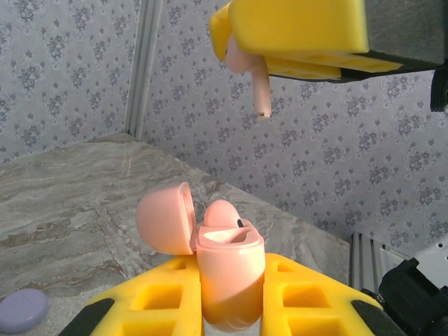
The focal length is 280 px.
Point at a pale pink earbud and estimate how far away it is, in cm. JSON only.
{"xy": [240, 62], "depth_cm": 9.4}
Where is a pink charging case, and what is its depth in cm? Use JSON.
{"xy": [229, 250], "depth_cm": 7.3}
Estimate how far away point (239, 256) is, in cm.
7.3
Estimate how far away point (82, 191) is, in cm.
54.6
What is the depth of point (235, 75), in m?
0.724
